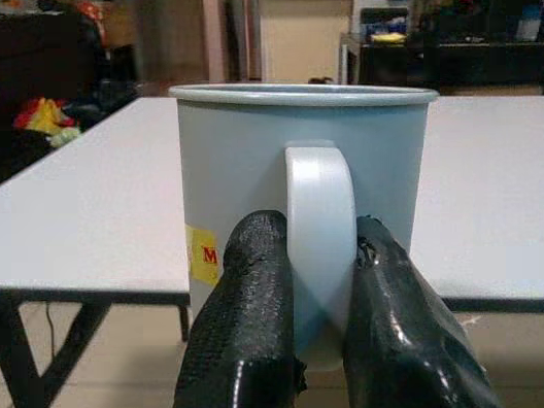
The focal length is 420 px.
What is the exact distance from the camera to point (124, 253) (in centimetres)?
35.7

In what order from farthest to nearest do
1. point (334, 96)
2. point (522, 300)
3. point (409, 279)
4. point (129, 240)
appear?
point (129, 240) → point (522, 300) → point (334, 96) → point (409, 279)

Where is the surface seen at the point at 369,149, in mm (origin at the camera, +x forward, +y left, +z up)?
(102, -24, 13)

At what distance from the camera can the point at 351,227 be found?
0.08 m

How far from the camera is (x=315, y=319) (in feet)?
0.25

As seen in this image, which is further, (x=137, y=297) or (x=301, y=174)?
(x=137, y=297)

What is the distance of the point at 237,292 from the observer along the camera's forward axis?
6.6 centimetres

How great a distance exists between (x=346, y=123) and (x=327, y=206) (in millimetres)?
29

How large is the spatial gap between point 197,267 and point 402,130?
73 millimetres

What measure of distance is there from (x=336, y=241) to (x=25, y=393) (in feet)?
1.76

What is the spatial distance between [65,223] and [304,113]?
0.38m

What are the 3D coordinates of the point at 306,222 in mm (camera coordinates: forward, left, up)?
(76, -6, -3)

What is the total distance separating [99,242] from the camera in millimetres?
375

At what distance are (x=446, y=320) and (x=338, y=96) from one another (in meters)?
0.05

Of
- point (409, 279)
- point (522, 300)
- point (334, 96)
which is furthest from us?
point (522, 300)

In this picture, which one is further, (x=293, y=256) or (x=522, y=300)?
(x=522, y=300)

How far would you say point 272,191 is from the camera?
0.10 meters

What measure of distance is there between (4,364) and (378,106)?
511 millimetres

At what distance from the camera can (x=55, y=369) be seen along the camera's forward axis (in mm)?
556

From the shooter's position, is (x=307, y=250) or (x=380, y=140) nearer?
(x=307, y=250)

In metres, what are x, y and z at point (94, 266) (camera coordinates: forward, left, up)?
(0.341, 0.143, -0.050)

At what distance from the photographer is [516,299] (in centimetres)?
28.8

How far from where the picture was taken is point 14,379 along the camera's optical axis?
0.47 m
